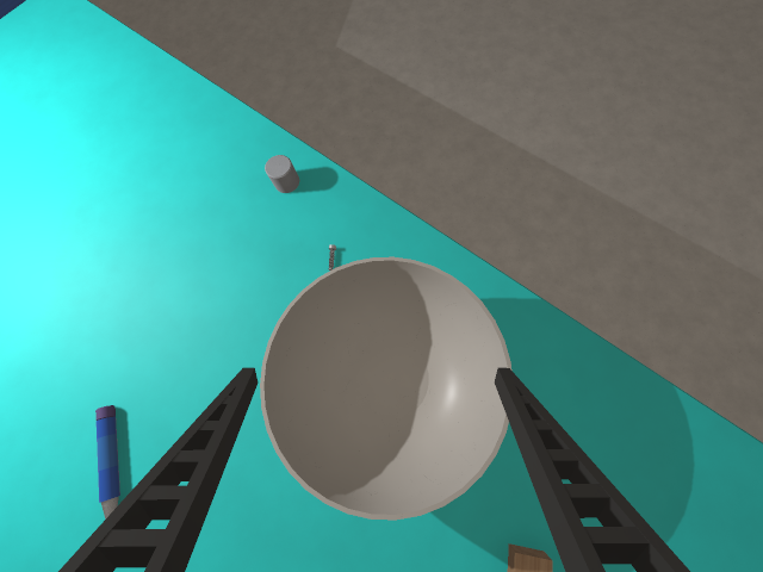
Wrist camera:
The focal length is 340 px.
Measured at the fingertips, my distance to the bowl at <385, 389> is 186 millimetres.
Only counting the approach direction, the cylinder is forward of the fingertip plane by 269 millimetres.
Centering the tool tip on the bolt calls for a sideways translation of 47 millimetres left.
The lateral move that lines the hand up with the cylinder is 99 millimetres left.
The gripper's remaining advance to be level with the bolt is 219 millimetres.
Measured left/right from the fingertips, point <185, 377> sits 185 millimetres left.
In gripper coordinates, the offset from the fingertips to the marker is 236 millimetres left, 185 millimetres down and 86 millimetres forward.
